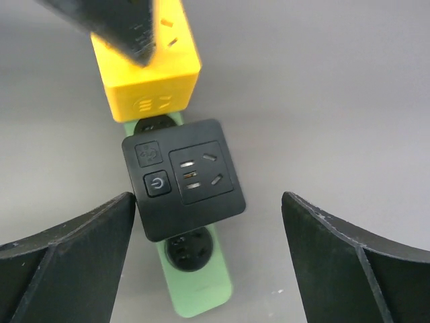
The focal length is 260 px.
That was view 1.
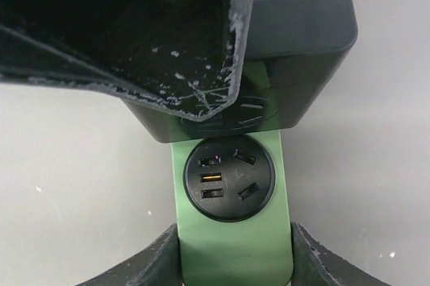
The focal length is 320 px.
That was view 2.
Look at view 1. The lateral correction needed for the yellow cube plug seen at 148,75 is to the left.
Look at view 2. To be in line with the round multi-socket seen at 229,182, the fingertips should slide 0.3 cm to the left.
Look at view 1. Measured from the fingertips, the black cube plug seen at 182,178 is 1.9 cm away.
